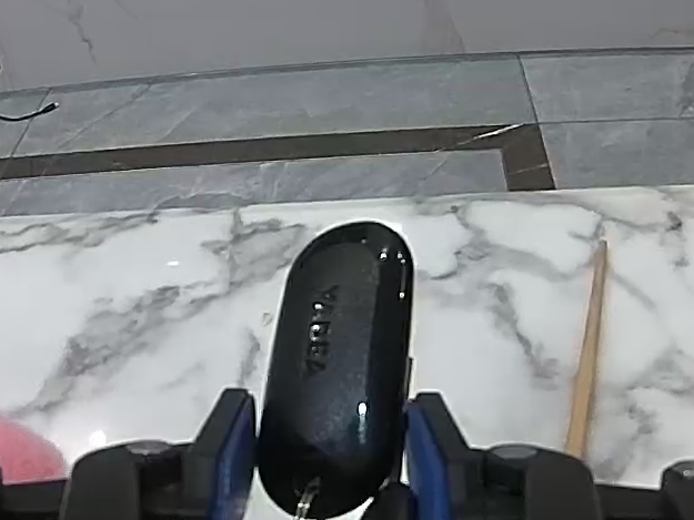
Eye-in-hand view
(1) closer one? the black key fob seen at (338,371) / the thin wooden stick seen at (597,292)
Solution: The black key fob
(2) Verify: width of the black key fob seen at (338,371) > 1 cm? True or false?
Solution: True
